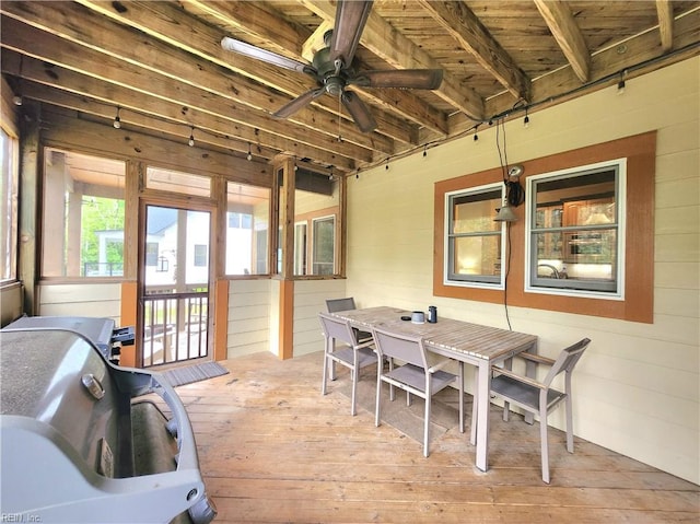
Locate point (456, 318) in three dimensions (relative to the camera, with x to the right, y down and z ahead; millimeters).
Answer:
(1206, 643, 3232)

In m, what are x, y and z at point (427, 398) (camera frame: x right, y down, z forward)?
(0.58, 1.03, 2.15)

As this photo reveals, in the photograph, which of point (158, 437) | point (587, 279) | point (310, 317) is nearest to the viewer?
point (158, 437)

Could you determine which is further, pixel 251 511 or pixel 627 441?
pixel 627 441

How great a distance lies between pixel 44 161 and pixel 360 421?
4.07 m

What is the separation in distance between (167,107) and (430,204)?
3040 mm

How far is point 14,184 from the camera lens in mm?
2627

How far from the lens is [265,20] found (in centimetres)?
191

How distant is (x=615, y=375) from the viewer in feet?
7.17

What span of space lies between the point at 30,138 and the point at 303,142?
2642mm

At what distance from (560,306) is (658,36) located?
80.9 inches

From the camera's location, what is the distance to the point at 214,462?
2020 millimetres

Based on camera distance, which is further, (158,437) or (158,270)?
(158,270)

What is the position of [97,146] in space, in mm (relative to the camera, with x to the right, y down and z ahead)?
(-2809, -1292, 3184)

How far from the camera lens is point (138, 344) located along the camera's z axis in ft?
11.3

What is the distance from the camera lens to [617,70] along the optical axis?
2.19 m

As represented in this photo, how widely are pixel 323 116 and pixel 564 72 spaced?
7.45 feet

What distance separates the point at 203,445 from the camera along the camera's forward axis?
2.18 meters

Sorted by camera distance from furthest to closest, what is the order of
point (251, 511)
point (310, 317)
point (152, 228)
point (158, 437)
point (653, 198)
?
point (310, 317) > point (152, 228) > point (653, 198) > point (251, 511) > point (158, 437)

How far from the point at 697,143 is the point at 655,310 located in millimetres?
1132

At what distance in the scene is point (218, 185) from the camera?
157 inches

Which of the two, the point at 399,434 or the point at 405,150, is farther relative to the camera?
the point at 405,150

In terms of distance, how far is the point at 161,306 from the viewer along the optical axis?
3.69 meters
